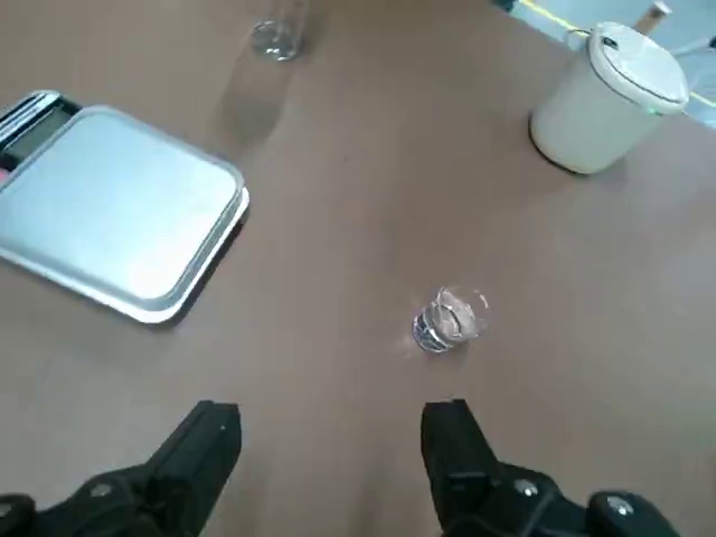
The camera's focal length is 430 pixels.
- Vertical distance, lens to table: 34.8 cm
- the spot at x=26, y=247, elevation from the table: 2.7 cm
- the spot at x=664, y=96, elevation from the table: 13.9 cm
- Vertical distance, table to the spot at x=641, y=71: 13.9 cm
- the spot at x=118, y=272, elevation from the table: 2.8 cm
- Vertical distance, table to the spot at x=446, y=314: 3.8 cm
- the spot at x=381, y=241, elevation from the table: 0.0 cm
